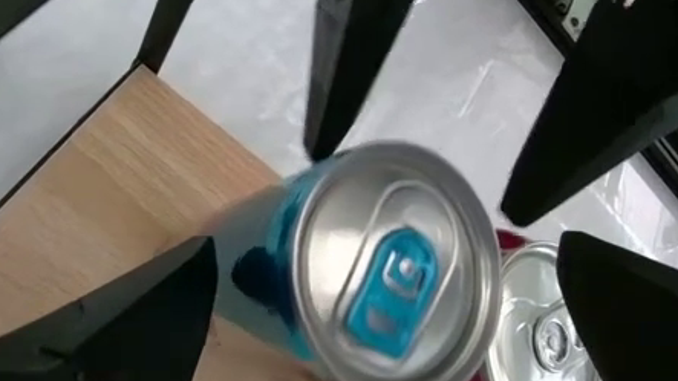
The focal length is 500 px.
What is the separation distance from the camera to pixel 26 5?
7.1 cm

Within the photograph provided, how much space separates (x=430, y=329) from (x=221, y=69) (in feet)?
0.725

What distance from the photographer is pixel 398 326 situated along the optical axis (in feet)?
0.319

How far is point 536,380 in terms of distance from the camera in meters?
0.128

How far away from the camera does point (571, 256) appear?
10.0 centimetres

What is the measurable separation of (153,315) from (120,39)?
218 millimetres

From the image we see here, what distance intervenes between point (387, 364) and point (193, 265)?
0.041 meters

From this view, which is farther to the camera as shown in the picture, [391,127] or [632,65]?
[391,127]

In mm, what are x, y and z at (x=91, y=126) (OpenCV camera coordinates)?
(-99, -26, 196)

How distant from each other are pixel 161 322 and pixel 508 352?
0.087 meters

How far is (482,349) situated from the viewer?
10.6 centimetres

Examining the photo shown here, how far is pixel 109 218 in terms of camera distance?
19.2 cm

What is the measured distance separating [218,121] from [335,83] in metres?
0.178

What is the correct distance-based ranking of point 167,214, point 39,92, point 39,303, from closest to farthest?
1. point 39,303
2. point 167,214
3. point 39,92

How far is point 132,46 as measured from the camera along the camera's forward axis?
25.7 centimetres

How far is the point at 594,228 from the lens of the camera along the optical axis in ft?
1.411

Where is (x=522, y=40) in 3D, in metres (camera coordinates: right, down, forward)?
(0.163, -0.133, 0.434)

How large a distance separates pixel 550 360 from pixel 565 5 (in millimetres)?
407

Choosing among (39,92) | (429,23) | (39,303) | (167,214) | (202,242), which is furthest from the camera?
(429,23)

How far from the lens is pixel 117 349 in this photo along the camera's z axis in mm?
69

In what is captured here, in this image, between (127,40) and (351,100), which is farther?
(127,40)

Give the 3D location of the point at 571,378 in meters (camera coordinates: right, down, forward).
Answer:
(0.063, 0.051, 0.133)

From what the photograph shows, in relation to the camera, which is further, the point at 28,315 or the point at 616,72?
the point at 28,315
